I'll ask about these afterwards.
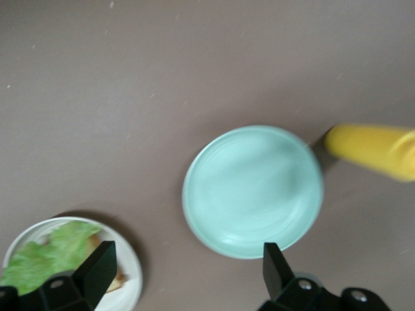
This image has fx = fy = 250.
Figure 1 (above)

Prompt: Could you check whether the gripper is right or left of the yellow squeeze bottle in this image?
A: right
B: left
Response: B

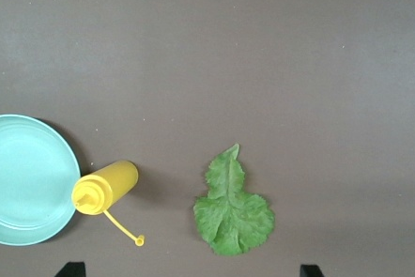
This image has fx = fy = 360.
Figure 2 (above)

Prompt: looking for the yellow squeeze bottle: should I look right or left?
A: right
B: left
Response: B

